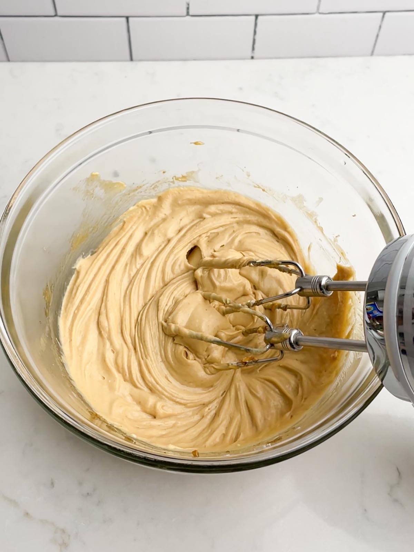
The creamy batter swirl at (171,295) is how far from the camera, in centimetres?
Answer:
Around 55.4 cm
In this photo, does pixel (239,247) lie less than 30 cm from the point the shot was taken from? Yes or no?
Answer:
No
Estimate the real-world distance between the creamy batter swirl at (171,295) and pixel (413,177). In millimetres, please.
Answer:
Around 211 mm
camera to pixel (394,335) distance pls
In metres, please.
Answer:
Around 0.427 m
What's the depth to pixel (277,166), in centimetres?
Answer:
Around 56.5 cm
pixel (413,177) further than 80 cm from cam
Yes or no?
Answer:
No
